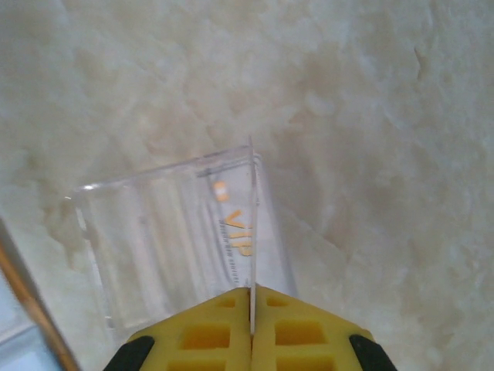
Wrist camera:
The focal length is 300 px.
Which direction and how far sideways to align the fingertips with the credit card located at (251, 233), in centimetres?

0.2 centimetres right

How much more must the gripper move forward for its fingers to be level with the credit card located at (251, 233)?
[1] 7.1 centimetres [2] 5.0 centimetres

[1] 7.1 centimetres

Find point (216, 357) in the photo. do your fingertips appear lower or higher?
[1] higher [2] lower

[1] higher

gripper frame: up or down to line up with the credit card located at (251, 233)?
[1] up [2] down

[2] down

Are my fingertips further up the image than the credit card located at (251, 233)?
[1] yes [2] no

[2] no

